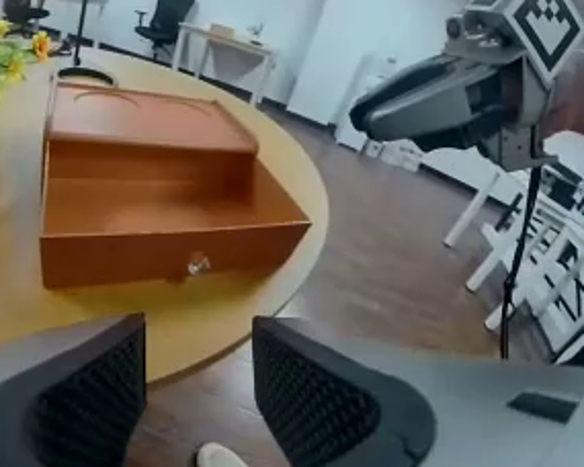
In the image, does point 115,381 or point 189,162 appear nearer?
point 115,381

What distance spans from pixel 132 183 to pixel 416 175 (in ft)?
12.34

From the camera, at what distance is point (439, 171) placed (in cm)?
395.2

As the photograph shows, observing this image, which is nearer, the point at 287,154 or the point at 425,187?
the point at 287,154

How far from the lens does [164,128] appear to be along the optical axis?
0.981 feet

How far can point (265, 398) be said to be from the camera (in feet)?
0.39

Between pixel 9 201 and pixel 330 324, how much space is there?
1.24 meters

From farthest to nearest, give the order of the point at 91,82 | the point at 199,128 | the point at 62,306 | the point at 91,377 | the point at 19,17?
the point at 19,17, the point at 91,82, the point at 199,128, the point at 62,306, the point at 91,377

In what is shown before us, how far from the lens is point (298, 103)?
3.43 meters

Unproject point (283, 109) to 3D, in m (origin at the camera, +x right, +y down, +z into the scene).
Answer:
(-0.053, -1.482, 3.576)

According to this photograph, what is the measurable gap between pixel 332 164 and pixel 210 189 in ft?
8.27

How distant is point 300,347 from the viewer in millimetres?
102

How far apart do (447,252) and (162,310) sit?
239.6cm

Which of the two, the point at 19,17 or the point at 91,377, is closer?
the point at 91,377

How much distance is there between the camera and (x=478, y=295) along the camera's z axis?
1987mm

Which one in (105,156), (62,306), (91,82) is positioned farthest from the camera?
(91,82)

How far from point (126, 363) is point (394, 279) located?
1.78m

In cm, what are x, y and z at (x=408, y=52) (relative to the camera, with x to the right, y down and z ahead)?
(144.1, -196.0, 319.3)

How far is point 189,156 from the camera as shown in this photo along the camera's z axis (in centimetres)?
30.5

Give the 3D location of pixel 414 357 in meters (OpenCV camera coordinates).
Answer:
(0.035, 0.035, 0.090)

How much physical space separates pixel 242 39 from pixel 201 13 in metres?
0.87

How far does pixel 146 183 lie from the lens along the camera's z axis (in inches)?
12.07

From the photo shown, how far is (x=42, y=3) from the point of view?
7.344 ft
